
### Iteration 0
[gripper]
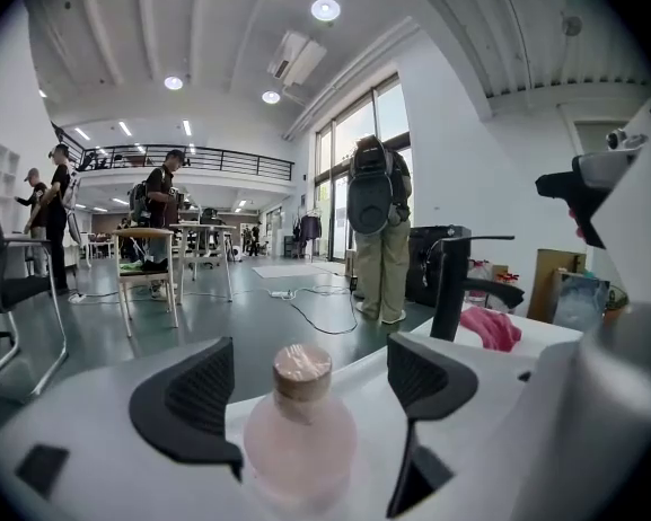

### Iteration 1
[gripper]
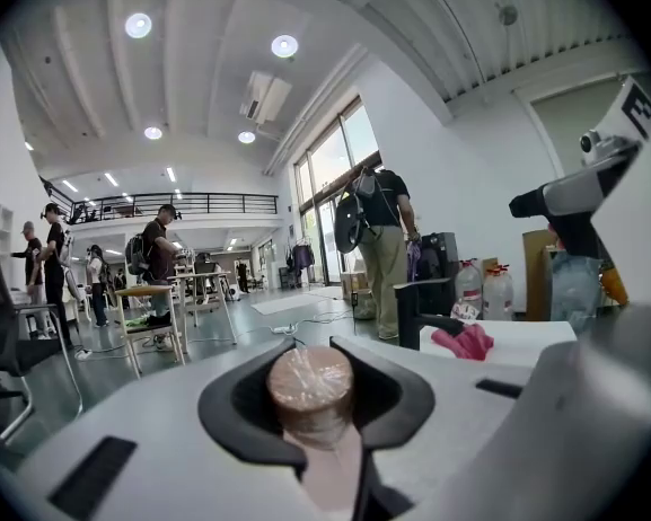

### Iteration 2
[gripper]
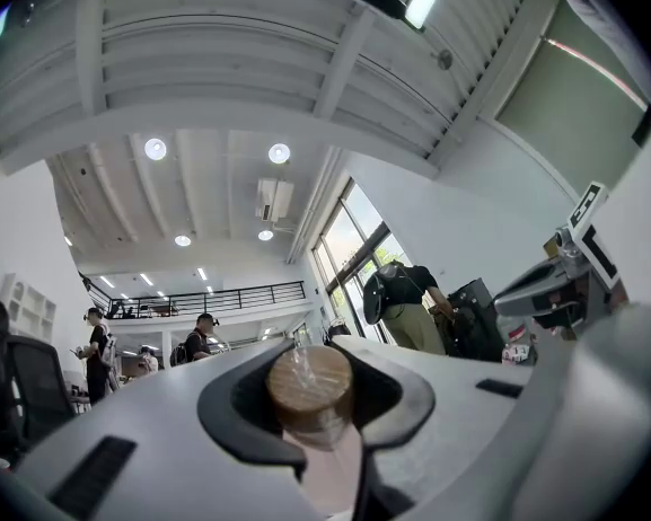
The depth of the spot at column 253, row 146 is 3.83 m.
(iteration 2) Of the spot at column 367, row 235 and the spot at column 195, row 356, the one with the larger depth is the spot at column 367, row 235.
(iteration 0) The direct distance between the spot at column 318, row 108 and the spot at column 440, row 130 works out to 4.10 m.
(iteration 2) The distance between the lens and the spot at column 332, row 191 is 4.93 m.
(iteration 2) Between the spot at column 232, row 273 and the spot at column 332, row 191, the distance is 4.85 m.
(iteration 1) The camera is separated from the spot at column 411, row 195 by 2.48 m.
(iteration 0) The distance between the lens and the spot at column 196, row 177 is 4.07 m.
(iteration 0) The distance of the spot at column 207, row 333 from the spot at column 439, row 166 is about 3.40 m.
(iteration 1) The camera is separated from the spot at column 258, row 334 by 1.82 m.
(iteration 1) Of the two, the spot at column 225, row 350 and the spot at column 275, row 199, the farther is the spot at column 275, row 199.
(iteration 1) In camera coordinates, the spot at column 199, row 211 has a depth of 4.82 m.
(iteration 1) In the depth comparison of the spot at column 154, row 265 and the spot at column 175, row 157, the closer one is the spot at column 154, row 265.
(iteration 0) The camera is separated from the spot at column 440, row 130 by 1.96 m.
